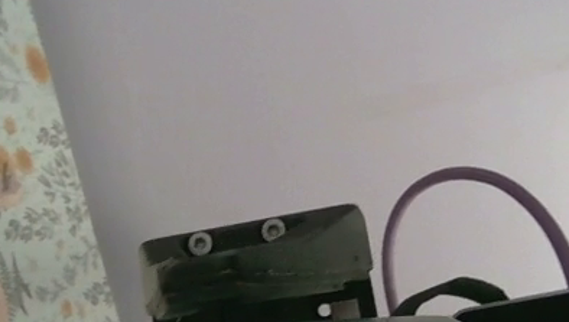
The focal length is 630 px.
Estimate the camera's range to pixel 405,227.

0.749 m

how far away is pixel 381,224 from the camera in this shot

0.751 m

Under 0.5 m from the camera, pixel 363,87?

nope

